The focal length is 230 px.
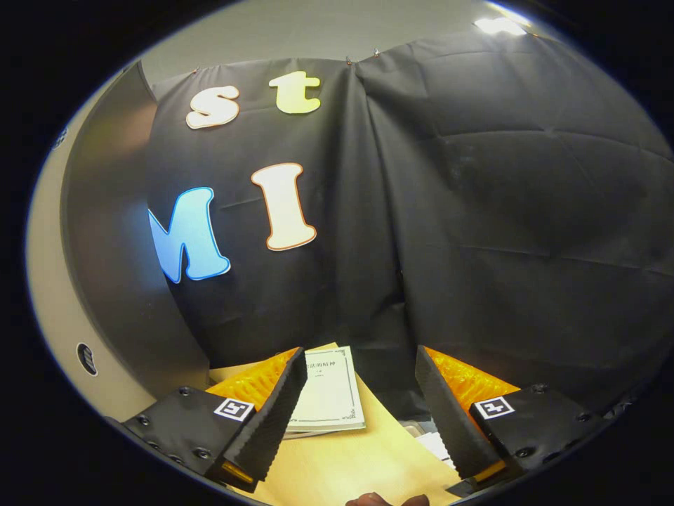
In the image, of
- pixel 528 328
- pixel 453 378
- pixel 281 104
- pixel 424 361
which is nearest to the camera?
pixel 453 378

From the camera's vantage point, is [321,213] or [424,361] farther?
[321,213]

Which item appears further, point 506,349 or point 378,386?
point 378,386

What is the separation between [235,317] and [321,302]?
0.314 meters

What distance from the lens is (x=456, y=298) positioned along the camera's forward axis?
2.028ft

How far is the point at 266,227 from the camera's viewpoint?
2.300ft

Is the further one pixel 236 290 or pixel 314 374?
pixel 236 290

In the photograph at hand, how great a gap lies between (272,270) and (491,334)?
0.735 metres

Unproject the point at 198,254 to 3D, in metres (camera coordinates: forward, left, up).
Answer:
(0.609, 0.433, -0.003)

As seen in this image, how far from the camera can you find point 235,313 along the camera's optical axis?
2.222 feet

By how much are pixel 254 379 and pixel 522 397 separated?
0.132m

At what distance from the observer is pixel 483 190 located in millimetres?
482

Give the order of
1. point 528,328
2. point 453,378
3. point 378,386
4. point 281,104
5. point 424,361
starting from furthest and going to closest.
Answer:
point 378,386, point 281,104, point 528,328, point 424,361, point 453,378

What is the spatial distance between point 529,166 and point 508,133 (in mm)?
111

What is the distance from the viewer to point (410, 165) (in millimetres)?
660

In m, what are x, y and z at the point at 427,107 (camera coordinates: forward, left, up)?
(0.531, -0.270, 0.530)

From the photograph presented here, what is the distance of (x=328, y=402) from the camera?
0.375 metres

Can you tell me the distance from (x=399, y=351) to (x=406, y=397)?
410 millimetres

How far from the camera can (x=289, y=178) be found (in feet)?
2.328

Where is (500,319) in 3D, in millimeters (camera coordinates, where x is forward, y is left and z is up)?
(495, -464, -216)

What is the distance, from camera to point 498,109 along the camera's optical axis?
35.4 centimetres

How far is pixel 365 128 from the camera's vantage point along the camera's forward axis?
744mm

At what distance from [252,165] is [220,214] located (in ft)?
0.684
